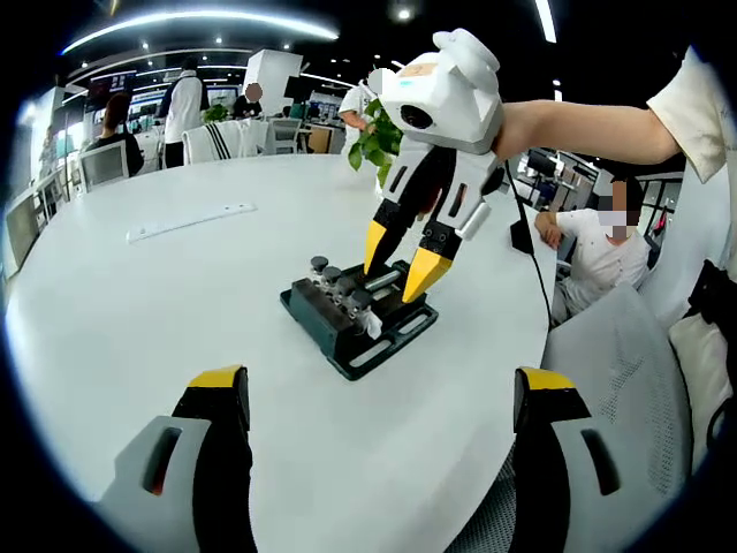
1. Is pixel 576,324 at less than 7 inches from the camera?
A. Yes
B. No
B
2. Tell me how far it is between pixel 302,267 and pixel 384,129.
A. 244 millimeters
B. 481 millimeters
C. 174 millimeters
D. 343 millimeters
B
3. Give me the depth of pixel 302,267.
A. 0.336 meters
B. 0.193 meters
A
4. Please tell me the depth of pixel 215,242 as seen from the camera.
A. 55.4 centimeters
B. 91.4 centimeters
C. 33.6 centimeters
C
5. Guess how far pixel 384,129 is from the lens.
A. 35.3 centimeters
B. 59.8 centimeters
B
